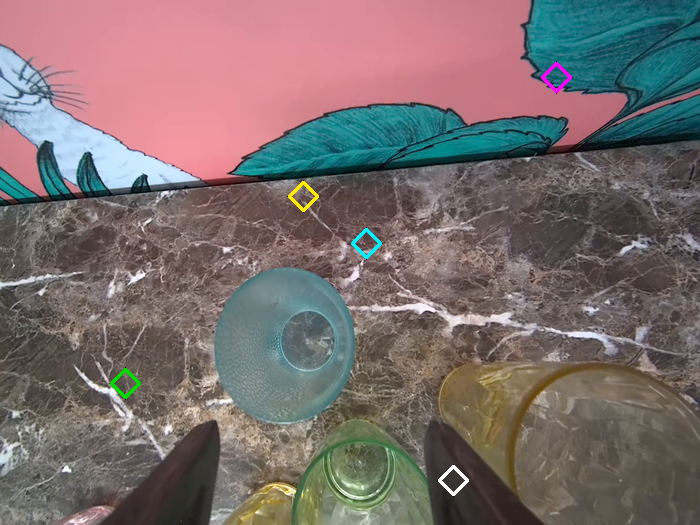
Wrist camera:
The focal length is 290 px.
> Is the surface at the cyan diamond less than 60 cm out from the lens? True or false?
true
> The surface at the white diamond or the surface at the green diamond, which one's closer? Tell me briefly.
Closer: the surface at the white diamond
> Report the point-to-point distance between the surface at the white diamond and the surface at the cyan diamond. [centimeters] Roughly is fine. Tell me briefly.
About 23 cm apart.
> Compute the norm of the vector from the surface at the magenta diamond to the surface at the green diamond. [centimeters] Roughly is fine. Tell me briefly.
Best guess: 44 cm.
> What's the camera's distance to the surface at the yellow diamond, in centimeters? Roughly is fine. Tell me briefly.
Depth: 30 cm.
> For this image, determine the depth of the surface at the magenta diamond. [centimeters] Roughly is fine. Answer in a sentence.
The surface at the magenta diamond sits about 25 cm away.
